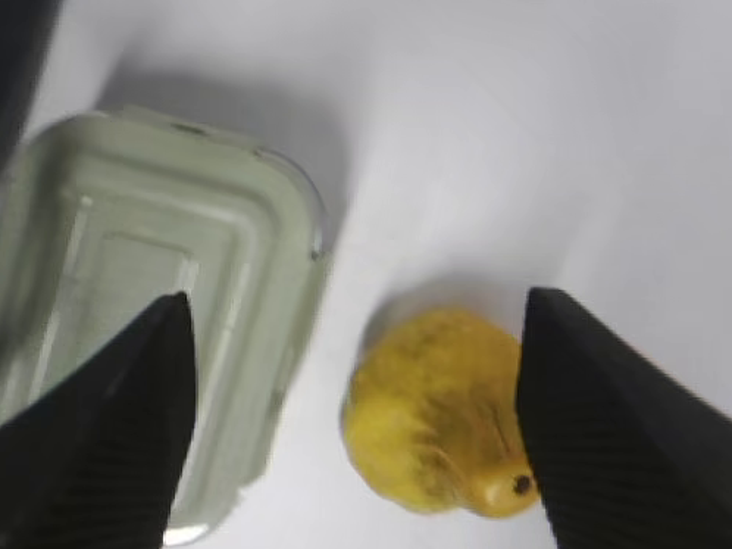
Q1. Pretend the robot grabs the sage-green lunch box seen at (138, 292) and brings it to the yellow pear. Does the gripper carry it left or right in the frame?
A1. Right.

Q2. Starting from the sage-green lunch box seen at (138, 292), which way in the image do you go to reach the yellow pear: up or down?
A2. Down.

